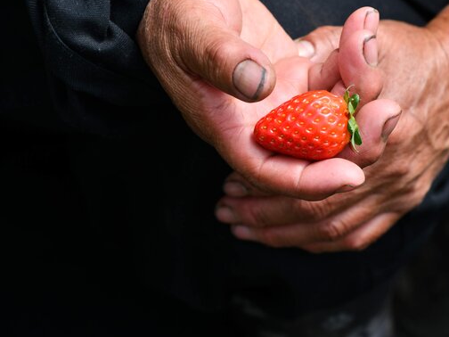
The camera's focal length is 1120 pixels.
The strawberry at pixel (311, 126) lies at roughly 0.592m from the camera.
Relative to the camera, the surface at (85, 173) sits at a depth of 0.759m.
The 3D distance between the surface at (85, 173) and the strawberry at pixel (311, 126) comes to 0.233m.
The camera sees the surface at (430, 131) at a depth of 0.705m.
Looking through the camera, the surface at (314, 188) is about 0.599m away.
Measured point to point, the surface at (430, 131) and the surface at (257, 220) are 0.122m apart.
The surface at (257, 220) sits 0.687m from the camera.
